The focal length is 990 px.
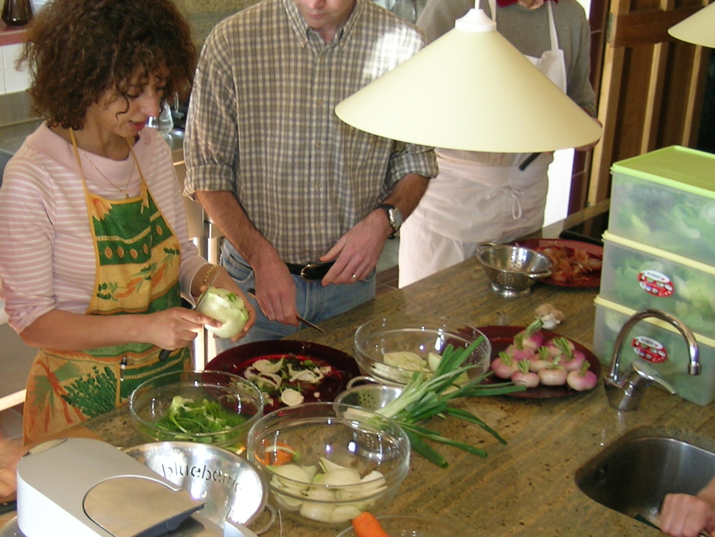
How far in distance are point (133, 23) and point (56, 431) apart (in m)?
0.86

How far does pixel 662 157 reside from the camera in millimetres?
2202

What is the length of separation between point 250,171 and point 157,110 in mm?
576

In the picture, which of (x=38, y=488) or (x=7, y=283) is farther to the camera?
(x=7, y=283)

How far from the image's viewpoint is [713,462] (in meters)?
1.99

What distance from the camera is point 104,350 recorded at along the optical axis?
2132 mm

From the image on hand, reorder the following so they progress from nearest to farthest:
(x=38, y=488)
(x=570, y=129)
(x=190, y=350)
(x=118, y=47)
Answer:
1. (x=38, y=488)
2. (x=570, y=129)
3. (x=118, y=47)
4. (x=190, y=350)

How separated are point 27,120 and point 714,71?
447 cm

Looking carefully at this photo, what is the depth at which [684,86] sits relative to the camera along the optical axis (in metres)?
5.51

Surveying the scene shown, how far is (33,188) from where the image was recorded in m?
1.97

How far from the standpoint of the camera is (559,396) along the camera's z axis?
207 centimetres

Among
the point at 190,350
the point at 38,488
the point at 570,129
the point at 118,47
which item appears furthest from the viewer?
the point at 190,350

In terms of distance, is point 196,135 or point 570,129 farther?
point 196,135

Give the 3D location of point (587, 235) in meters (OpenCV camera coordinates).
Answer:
(0.65, -0.09, 2.94)

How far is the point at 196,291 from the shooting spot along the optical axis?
90.3 inches

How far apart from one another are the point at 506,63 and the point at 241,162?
1279 millimetres

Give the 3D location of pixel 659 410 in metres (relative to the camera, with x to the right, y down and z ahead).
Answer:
(0.61, 0.29, 2.09)

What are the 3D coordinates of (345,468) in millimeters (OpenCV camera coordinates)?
(-22, 343, 1694)

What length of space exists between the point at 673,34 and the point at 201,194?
1172 mm

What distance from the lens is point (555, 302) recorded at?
8.36ft

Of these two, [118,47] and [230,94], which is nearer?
[118,47]

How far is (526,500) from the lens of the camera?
1738 millimetres

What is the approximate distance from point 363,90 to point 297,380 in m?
0.73
